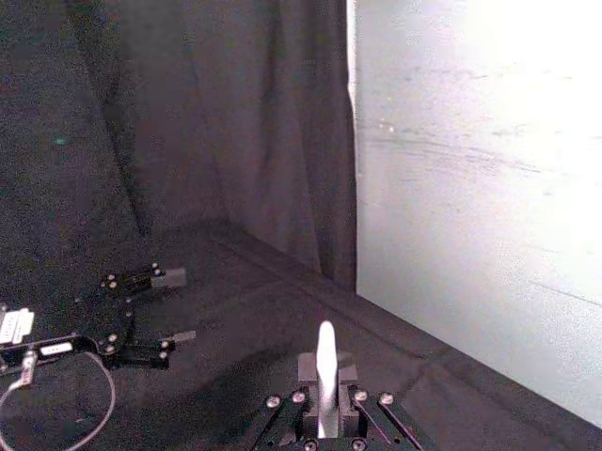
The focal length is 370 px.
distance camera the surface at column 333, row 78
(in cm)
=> It's roughly 76.4 centimeters from the lens.
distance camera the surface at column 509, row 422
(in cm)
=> It's roughly 33.2 centimeters from the lens.
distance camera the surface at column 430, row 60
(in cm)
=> It's roughly 65.4 centimeters from the lens.
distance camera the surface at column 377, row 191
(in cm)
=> It's roughly 84.2 centimeters from the lens.
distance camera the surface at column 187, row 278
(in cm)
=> It's roughly 60.8 centimeters from the lens.
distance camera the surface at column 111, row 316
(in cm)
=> It's roughly 32.7 centimeters from the lens.
